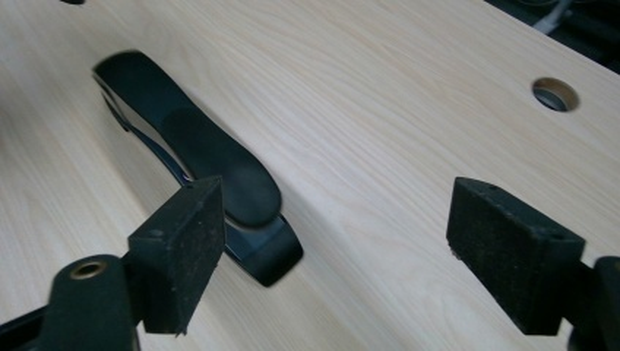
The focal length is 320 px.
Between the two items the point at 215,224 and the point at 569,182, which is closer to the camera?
the point at 215,224

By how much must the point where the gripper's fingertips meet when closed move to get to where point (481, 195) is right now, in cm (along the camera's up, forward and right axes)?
(0.3, -2.9, 3.7)

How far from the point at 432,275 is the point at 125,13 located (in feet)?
1.380

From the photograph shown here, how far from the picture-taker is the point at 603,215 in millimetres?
271

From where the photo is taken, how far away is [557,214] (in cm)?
26.9

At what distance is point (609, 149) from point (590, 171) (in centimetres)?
3.8

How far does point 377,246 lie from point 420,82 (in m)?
0.186

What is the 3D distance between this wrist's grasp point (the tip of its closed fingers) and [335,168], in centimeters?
16.9

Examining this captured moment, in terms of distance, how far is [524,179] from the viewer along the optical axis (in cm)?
28.4

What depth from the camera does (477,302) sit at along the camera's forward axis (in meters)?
0.233

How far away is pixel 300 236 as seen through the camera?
251 millimetres

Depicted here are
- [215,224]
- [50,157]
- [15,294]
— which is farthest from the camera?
[50,157]

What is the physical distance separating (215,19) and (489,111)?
31.5 cm

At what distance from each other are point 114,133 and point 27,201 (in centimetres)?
8.4

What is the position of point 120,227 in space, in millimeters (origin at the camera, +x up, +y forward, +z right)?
(-40, 247, -147)

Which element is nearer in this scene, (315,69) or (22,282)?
(22,282)

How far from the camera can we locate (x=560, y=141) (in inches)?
12.03

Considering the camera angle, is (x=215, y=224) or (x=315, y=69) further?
(x=315, y=69)

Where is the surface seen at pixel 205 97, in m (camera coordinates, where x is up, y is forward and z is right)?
(0.078, 0.311, -0.101)

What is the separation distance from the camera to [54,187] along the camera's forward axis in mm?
259

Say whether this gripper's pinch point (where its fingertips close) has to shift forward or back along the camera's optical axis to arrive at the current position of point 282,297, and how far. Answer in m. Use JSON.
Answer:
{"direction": "forward", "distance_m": 0.116}

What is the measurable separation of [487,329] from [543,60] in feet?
1.012

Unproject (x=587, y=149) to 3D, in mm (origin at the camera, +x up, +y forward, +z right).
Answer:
(25, 302, 267)

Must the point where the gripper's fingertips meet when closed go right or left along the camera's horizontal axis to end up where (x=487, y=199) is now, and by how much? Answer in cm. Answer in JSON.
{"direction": "right", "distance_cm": 3.7}

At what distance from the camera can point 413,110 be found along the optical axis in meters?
0.315

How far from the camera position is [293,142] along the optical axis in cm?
29.1

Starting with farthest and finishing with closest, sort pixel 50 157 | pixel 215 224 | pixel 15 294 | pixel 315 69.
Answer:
pixel 315 69
pixel 50 157
pixel 15 294
pixel 215 224
